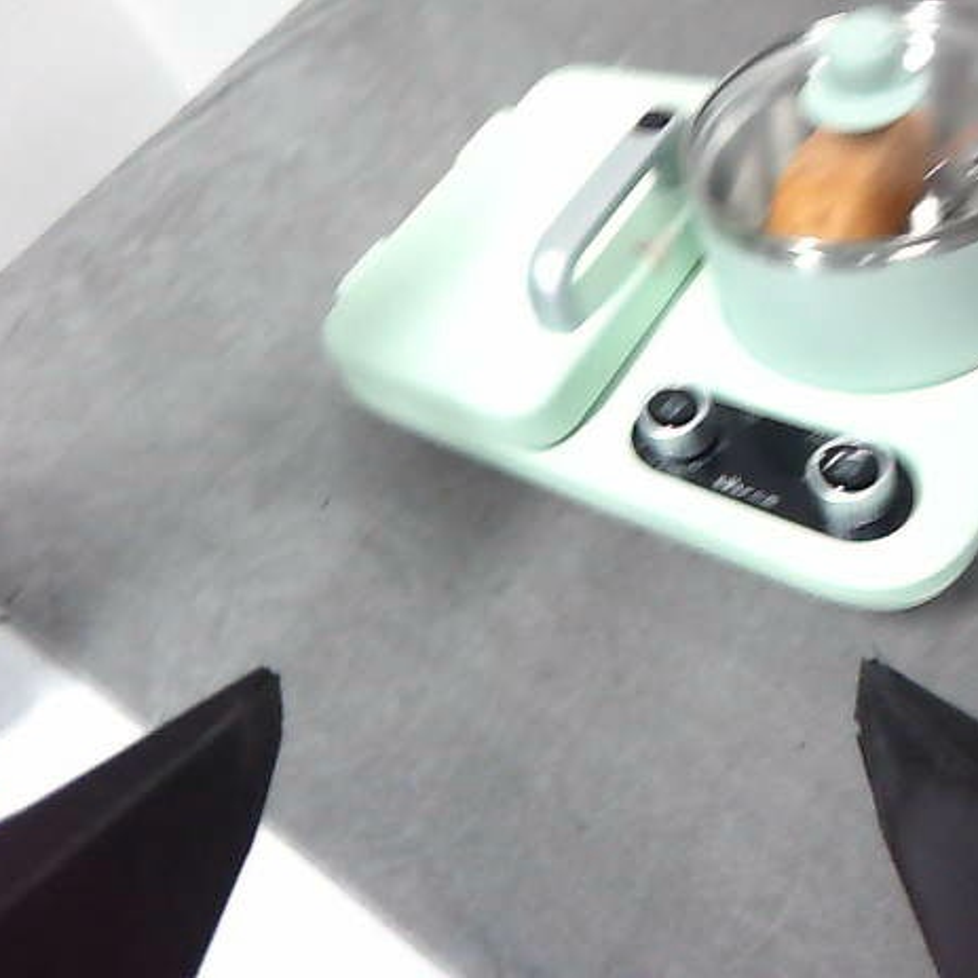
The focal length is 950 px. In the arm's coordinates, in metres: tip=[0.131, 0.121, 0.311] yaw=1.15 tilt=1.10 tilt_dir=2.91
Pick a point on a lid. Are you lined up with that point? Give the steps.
Lid: at (974, 91)
Where the gripper would land, going straight down: below the image
Offset right in the image ≈ 0.129 m
Offset up in the image ≈ 0.333 m
Image right, in the arm's axes = (cos(yaw), sin(yaw)) = (cos(1.15), sin(1.15)) = (0.408, 0.913)
Image up, in the arm's axes = (-sin(yaw), cos(yaw)) = (-0.913, 0.408)
Move = offset right × image right + offset up × image up = 0.129 × (0.408, 0.913) + 0.333 × (-0.913, 0.408) = (-0.251, 0.254) m
Target = tip + move = (0.131, 0.121) + (-0.251, 0.254) = (-0.120, 0.375) m
Length of the move = √((-0.251)² + 0.254²) = 0.357 m
Lined up (within 0.02 m)? 0.357 ≥ 0.02, so no
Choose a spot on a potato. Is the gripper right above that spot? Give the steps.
Potato: at (852, 182)
Where the gripper would land, going straight down: below the image
Offset right in the image ≈ 0.071 m
Offset up in the image ≈ 0.289 m
Image right, in the arm's axes = (cos(yaw), sin(yaw)) = (cos(1.15), sin(1.15)) = (0.408, 0.913)
Image up, in the arm's axes = (-sin(yaw), cos(yaw)) = (-0.913, 0.408)
Move = offset right × image right + offset up × image up = 0.071 × (0.408, 0.913) + 0.289 × (-0.913, 0.408) = (-0.235, 0.183) m
Target = tip + move = (0.131, 0.121) + (-0.235, 0.183) = (-0.104, 0.304) m
Length of the move = √((-0.235)² + 0.183²) = 0.298 m
Lined up (within 0.02 m)? 0.298 ≥ 0.02, so no
